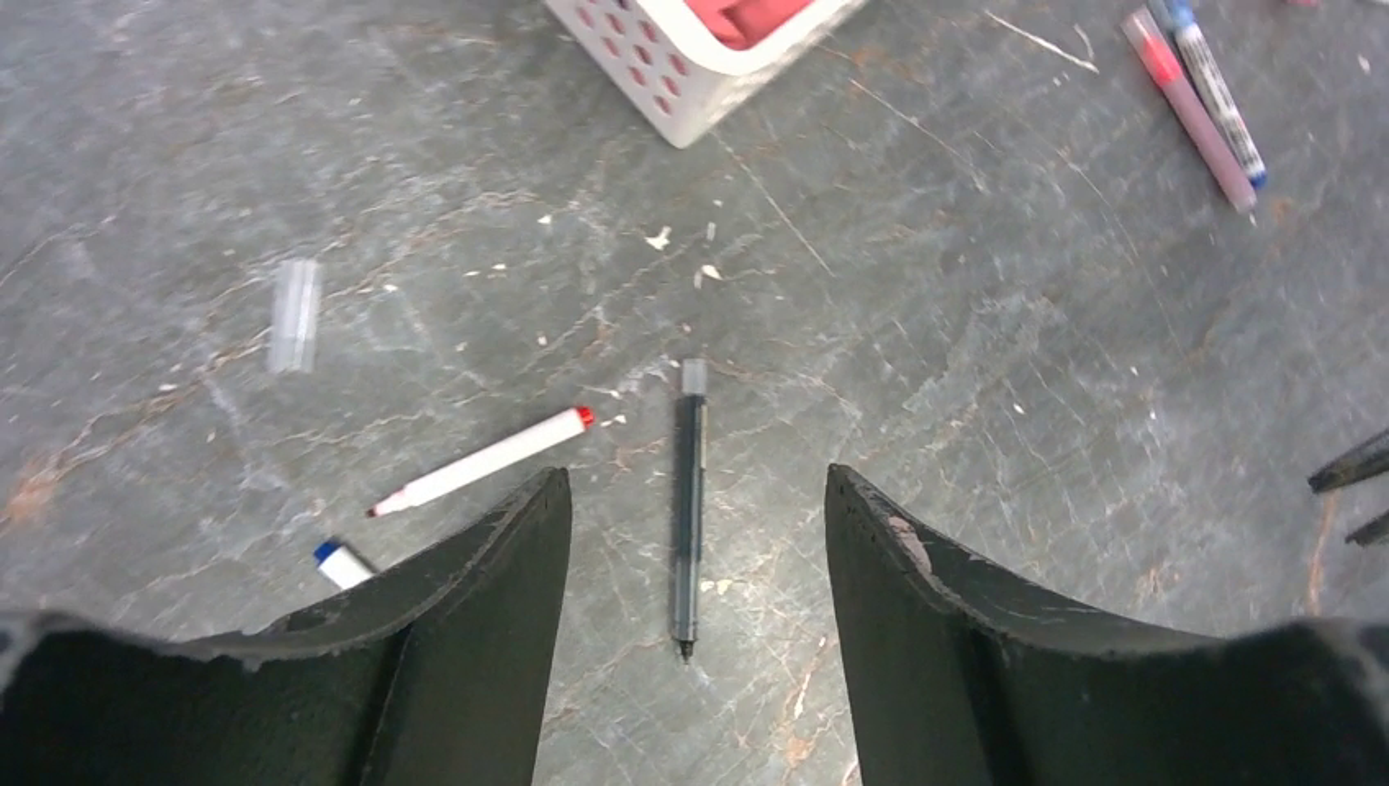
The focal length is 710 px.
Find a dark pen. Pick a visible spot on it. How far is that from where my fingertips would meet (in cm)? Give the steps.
Where the fingertips would meet: at (696, 484), depth: about 14.9 cm
Dark pen: at (687, 565), depth: about 27.7 cm
Forward = object depth - fingertip depth = 27.7 - 14.9 = 12.8 cm
Right of the fingertips: about -0.5 cm
Down from the fingertips: about 4.8 cm
Distance = sqrt(forward^2 + right^2 + down^2) = sqrt(12.8^2 + (-0.5)^2 + 4.8^2) = 13.7 cm
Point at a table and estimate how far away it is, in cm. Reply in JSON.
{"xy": [1016, 410], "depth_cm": 32.9}
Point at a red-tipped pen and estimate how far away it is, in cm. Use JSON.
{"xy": [484, 464], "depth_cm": 25.8}
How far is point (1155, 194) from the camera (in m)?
0.365
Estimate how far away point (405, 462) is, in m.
0.258
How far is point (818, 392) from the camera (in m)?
0.304
